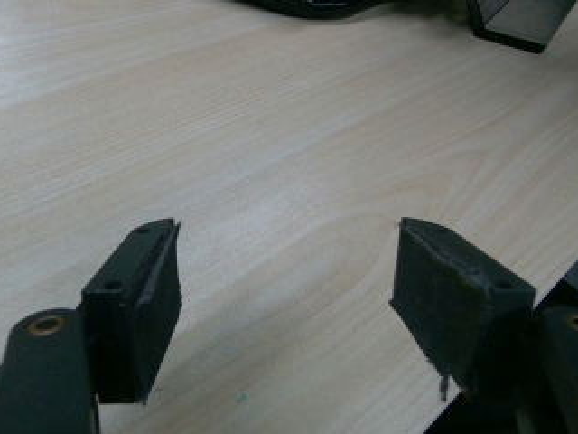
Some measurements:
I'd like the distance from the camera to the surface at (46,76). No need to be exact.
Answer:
167 mm
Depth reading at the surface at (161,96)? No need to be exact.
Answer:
178 mm
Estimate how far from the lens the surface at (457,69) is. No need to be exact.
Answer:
255 mm
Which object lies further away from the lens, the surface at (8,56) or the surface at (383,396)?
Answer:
the surface at (8,56)
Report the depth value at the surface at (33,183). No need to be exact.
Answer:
140 mm
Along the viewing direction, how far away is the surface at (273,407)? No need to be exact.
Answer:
123 mm
